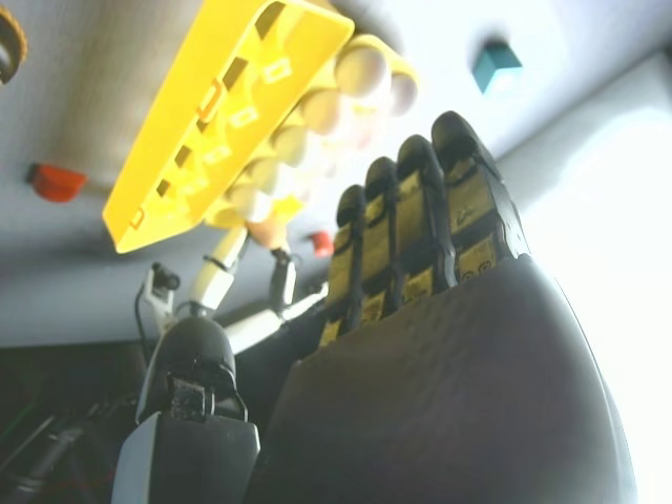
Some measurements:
**Question:** Relative to the camera, is pixel x=315, y=208 farther off than pixel x=195, y=89?
**Answer:** yes

**Question:** Does the gap between the lens and pixel x=572, y=284 exceed 300 mm?
**Answer:** yes

**Question:** Need depth of pixel x=175, y=61 from the camera.
**Answer:** 205 mm

